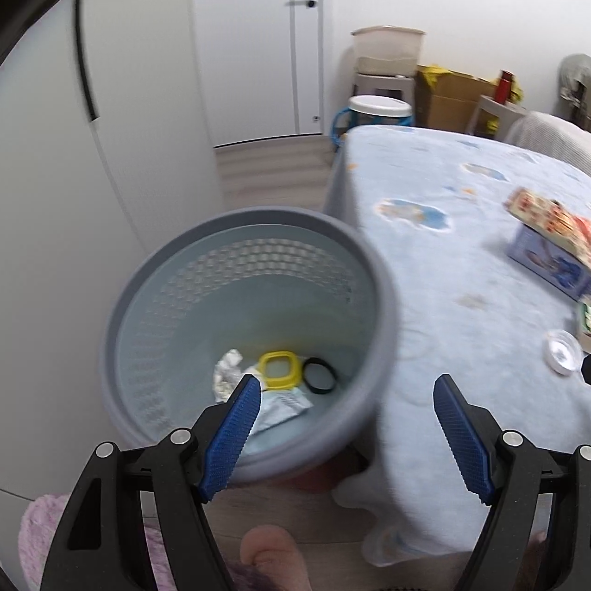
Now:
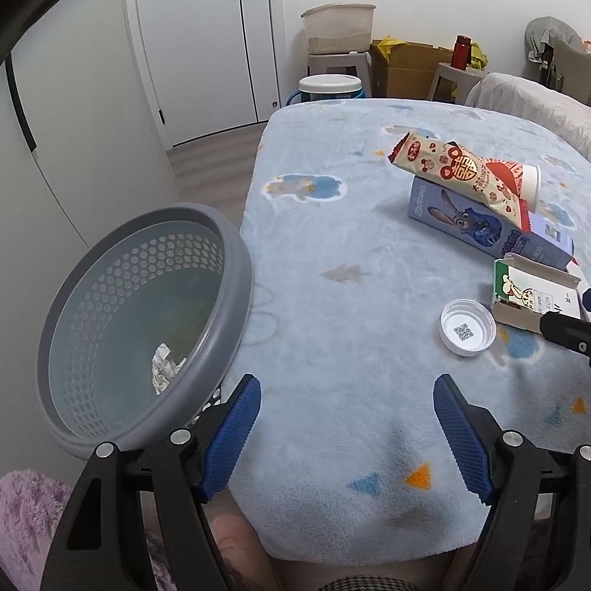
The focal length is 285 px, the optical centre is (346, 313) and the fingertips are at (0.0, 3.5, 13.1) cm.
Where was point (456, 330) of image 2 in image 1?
[555, 354]
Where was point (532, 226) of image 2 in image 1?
out of view
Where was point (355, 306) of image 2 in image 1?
[486, 330]
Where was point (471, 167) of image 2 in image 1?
[567, 223]
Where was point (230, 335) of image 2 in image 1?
[391, 348]
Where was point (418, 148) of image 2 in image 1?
[529, 201]
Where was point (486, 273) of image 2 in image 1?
[568, 310]
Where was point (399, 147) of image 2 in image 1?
[515, 198]
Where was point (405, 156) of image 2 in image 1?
[517, 206]
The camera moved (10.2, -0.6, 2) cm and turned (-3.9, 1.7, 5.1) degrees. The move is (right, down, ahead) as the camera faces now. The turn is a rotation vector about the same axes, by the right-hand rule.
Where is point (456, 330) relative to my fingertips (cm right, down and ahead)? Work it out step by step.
Same point in image 1: (555, 354)
Lens distortion: too large to triangulate
Depth by eye ≈ 18.4 cm
Right of the camera ≈ 7.5 cm
Down from the camera ≈ 1.2 cm
Offset = (right, down, depth) - fingertips = (7.5, 1.2, 18.4) - (0.0, 3.5, 13.1) = (7.5, -2.3, 5.3) cm
Between the fingers? no
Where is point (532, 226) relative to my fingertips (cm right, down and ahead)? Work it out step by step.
Same point in image 1: out of view, so can't triangulate
Depth by eye ≈ 18.7 cm
Right of the camera ≈ 15.0 cm
Down from the camera ≈ -7.0 cm
Offset = (right, down, depth) - fingertips = (15.0, -7.0, 18.7) - (0.0, 3.5, 13.1) = (15.0, -10.5, 5.6) cm
Between the fingers? no
